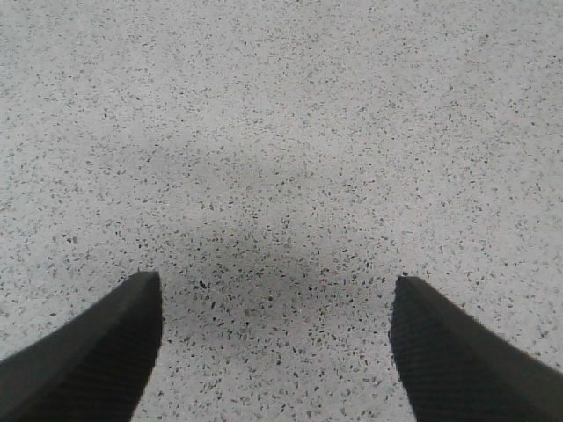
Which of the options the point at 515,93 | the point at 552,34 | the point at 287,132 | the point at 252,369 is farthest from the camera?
the point at 552,34

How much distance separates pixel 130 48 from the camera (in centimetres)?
33.3

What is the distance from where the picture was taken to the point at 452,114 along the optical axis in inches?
12.27

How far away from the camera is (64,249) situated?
25.9 cm

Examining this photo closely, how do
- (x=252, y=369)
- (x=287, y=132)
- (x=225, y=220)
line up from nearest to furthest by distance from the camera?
1. (x=252, y=369)
2. (x=225, y=220)
3. (x=287, y=132)

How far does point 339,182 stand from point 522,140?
0.134m

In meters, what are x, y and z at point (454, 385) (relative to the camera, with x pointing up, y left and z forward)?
(-0.035, -0.034, 0.083)

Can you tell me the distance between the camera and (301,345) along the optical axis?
0.776 ft

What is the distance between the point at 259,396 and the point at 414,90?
0.767 feet

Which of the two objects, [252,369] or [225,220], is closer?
[252,369]

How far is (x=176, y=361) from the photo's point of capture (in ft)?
0.760

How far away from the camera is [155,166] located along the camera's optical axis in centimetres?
28.6

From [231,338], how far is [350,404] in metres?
0.071

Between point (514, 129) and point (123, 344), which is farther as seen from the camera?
point (514, 129)

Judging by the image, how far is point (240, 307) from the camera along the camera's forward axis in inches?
9.65

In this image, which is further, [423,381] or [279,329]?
[279,329]

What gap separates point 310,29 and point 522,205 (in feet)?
0.664

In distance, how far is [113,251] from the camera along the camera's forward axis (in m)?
0.259

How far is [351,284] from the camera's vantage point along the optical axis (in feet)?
0.828

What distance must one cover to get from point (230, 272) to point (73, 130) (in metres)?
0.150

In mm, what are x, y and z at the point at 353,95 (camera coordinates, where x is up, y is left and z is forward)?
(77, -55, 317)

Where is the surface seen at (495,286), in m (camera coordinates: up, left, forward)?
(-0.050, -0.127, 0.255)

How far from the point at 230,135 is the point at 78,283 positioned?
13.2cm
